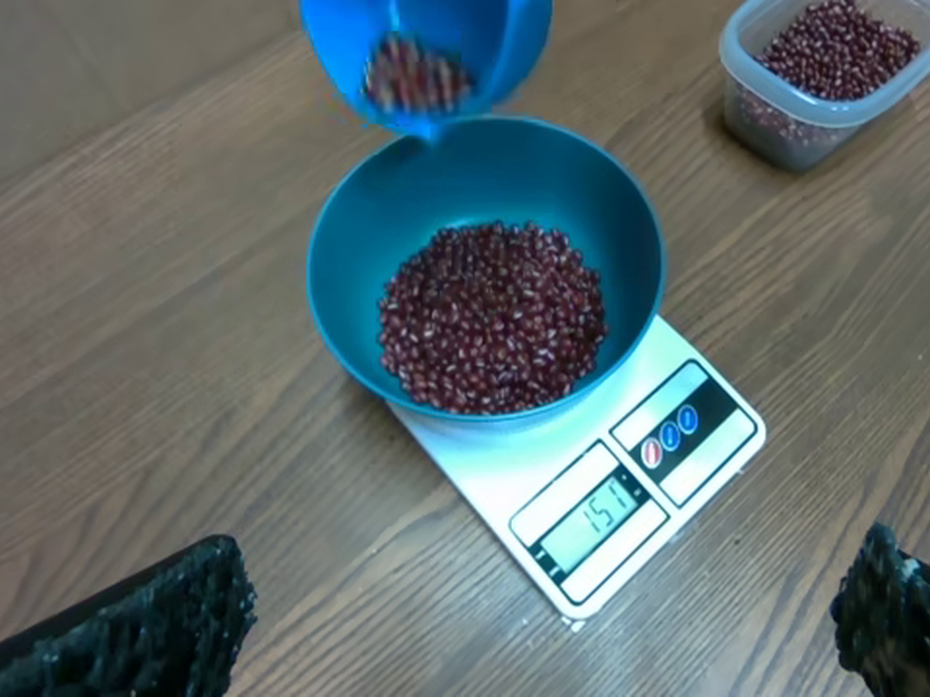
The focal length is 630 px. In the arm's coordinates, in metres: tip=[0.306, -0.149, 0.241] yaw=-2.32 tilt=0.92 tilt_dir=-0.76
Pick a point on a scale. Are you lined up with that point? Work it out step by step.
Scale: at (634, 483)
Where the gripper would land if lowered straight down: (544, 639)
Error right in the picture ≈ 0.047 m
Error up in the picture ≈ 0.076 m
Picture right, in the arm's axes = (cos(yaw), sin(yaw)) = (cos(-2.32), sin(-2.32)) = (-0.681, -0.732)
Picture up, in the arm's axes = (-sin(yaw), cos(yaw)) = (0.732, -0.681)
Move = error right * picture right + error up * picture up = 0.047 * (-0.681, -0.732) + 0.076 * (0.732, -0.681) = (0.024, -0.086) m
Goal = tip + move = (0.306, -0.149) + (0.024, -0.086) = (0.330, -0.235) m
Length of the move = sqrt(0.024^2 + (-0.086)^2) = 0.089 m
Lined up (within 0.02 m)? 0.089 >= 0.02, so no
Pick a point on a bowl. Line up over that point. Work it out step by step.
Bowl: at (353, 231)
Where the gripper would land if lowered straight down: (544, 639)
Error right in the picture ≈ -0.102 m
Error up in the picture ≈ 0.186 m
Picture right, in the arm's axes = (cos(yaw), sin(yaw)) = (cos(-2.32), sin(-2.32)) = (-0.681, -0.732)
Picture up, in the arm's axes = (-sin(yaw), cos(yaw)) = (0.732, -0.681)
Move = error right * picture right + error up * picture up = -0.102 * (-0.681, -0.732) + 0.186 * (0.732, -0.681) = (0.206, -0.052) m
Goal = tip + move = (0.306, -0.149) + (0.206, -0.052) = (0.512, -0.201) m
Length of the move = sqrt(0.206^2 + (-0.052)^2) = 0.212 m
Lined up before the move (within 0.02 m)? 0.212 >= 0.02, so no
